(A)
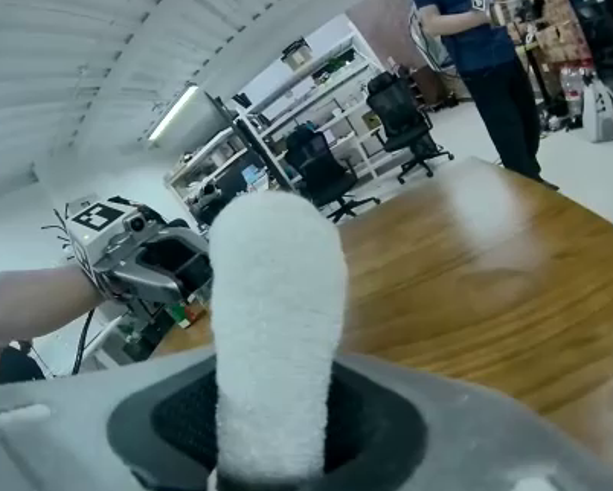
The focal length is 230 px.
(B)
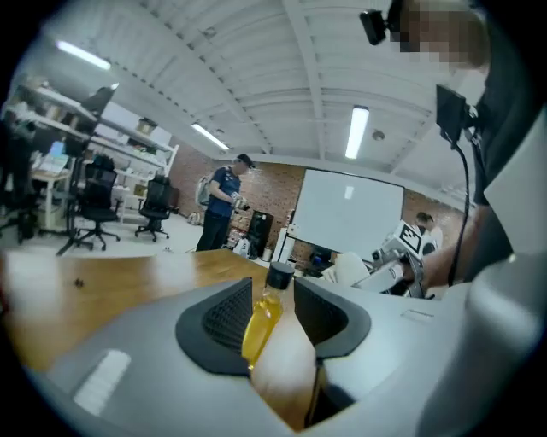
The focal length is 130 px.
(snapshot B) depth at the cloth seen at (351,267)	0.18 m.
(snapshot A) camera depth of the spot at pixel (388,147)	2.29 m.
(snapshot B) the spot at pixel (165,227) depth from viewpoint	2.52 m.
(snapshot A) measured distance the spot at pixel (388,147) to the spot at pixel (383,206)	2.10 m.
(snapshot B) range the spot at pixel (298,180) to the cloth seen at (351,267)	3.19 m.
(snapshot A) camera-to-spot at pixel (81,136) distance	1.94 m.
